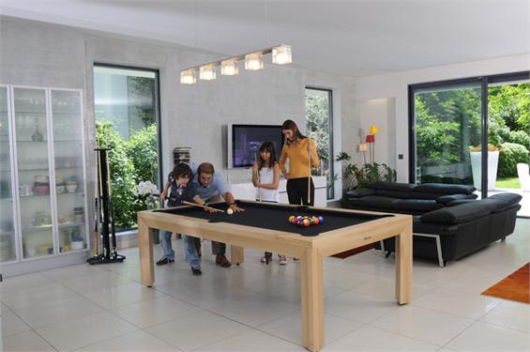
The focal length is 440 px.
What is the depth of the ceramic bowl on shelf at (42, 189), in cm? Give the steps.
Edge pixels: (32, 190), (49, 189)
Physical span ~ 18.8 cm
Apparent span = sqrt((49 - 32)**2 + (190 - 189)**2) = 17 px
Depth = focal length * physical span / apparent span = 440 * 18.8 / 17 = 486.6 cm
